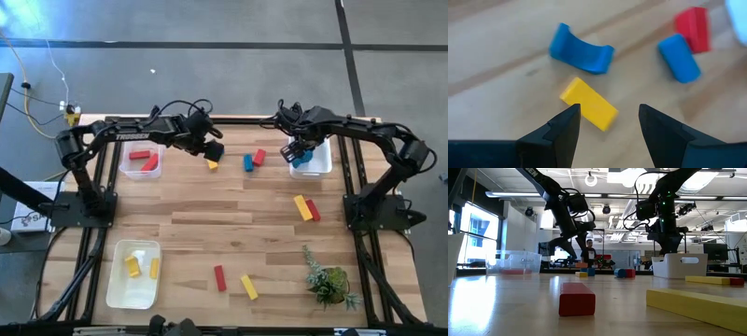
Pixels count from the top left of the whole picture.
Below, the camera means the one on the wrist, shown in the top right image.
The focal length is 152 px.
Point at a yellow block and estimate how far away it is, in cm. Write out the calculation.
Pixel: (588, 103)
Opposite edges: (582, 114), (598, 93)
Apparent span = sqrt((598 - 582)**2 + (114 - 93)**2) = 26 px
Actual span ~ 2.9 cm
Depth = focal length * actual span / apparent span = 152 * 2.9 / 26 = 17.0 cm
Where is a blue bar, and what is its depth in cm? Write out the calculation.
Pixel: (679, 58)
Opposite edges: (668, 37), (690, 82)
Apparent span = sqrt((690 - 668)**2 + (82 - 37)**2) = 50 px
Actual span ~ 6.8 cm
Depth = focal length * actual span / apparent span = 152 * 6.8 / 50 = 20.7 cm
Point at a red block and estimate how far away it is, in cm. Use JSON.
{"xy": [692, 28], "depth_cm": 20.2}
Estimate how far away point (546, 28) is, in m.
0.169
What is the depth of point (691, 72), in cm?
20.0
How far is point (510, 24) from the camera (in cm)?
15.8
